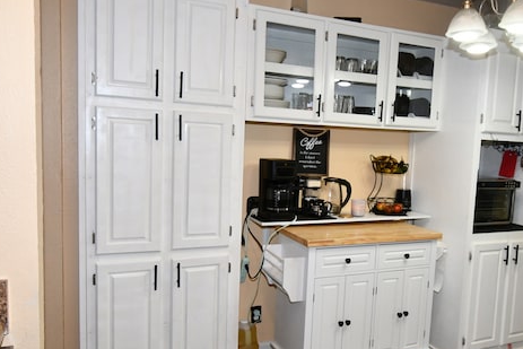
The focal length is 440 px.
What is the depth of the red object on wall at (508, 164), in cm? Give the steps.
Opposite edges: (511, 150), (505, 178)
Physical size ≈ 22.2 cm
Apparent size = √((511 - 505)² + (178 - 150)²) = 29 px
Depth = focal length · physical size / apparent size = 440 · 22.2 / 29 = 336.8 cm
